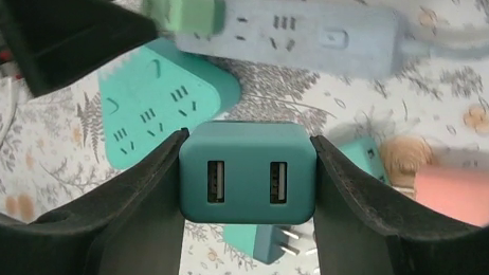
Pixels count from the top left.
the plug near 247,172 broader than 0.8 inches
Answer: Yes.
